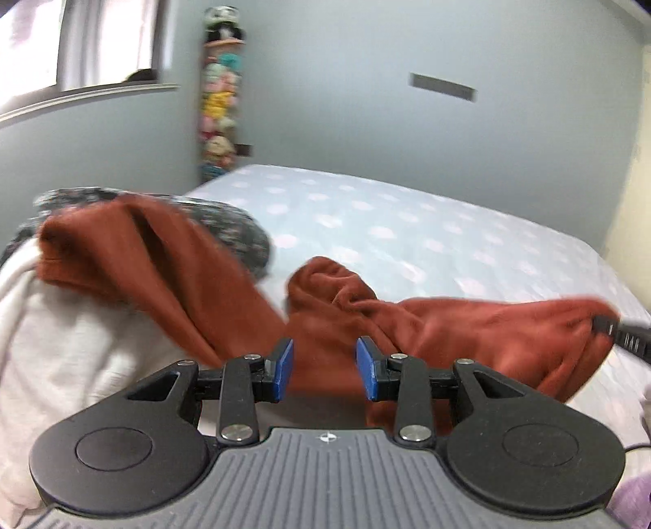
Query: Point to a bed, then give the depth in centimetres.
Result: (407, 228), 85 cm
